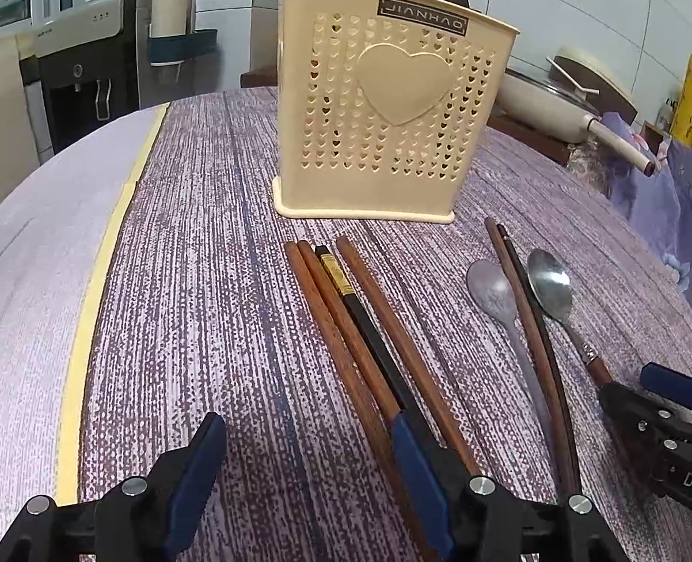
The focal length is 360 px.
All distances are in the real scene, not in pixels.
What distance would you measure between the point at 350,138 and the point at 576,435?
202 mm

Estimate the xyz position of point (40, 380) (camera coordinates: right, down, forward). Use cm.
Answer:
(-13.7, 4.0, 10.9)

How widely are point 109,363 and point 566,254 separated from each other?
13.00 inches

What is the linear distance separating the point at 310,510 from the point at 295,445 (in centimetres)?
2.5

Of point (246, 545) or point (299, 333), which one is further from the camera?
point (299, 333)

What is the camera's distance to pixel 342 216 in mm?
232

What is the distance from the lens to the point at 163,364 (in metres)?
0.131

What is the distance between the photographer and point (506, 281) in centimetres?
19.3

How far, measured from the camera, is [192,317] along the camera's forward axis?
15.2 centimetres

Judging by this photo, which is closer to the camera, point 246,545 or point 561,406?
point 246,545

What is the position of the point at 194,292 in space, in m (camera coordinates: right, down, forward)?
(-0.075, 0.005, 0.164)

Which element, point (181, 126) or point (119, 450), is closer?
point (119, 450)

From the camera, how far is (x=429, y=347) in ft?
0.532

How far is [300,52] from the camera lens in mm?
155

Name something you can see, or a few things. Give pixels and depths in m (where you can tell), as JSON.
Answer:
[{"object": "grey spoon", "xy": [496, 292], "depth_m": 0.186}, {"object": "cream perforated utensil holder", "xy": [384, 108], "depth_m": 0.186}, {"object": "water dispenser", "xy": [90, 73]}]

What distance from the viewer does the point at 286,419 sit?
0.124m

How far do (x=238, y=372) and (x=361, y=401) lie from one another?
0.051m

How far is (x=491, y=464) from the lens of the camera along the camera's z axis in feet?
0.394
